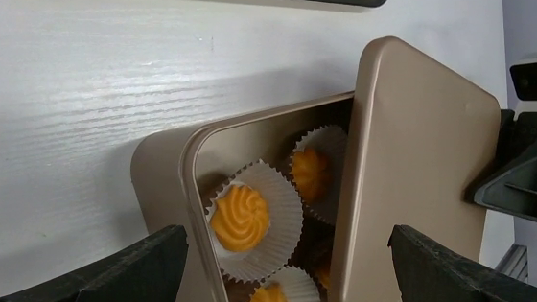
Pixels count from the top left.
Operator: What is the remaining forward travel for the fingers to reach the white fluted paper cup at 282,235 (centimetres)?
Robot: ~5.3 centimetres
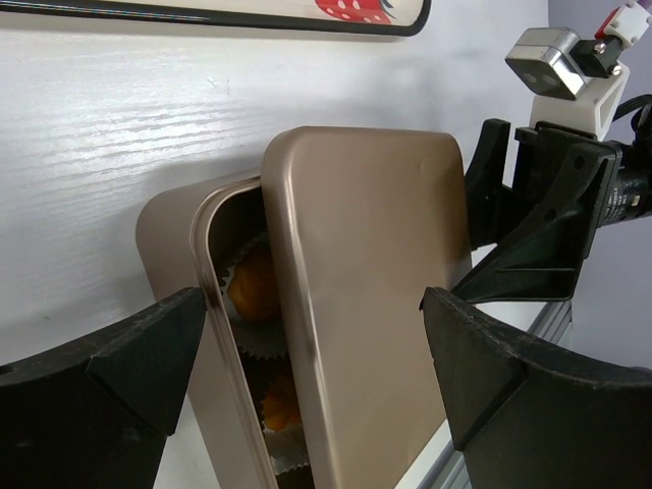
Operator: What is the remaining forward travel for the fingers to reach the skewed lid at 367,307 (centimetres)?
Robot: ~1.6 centimetres
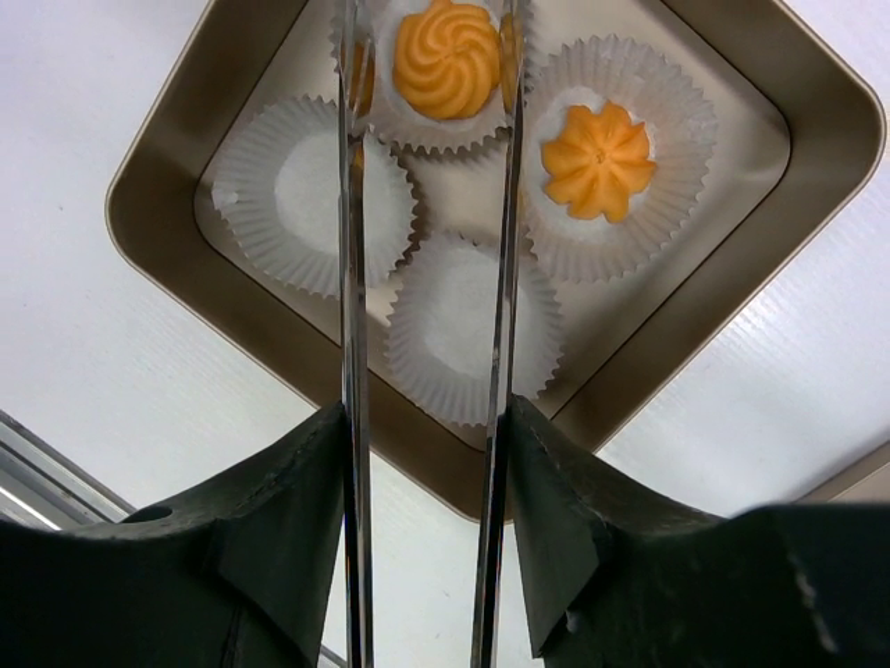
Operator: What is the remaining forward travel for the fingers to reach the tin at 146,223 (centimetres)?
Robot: ~7.9 centimetres
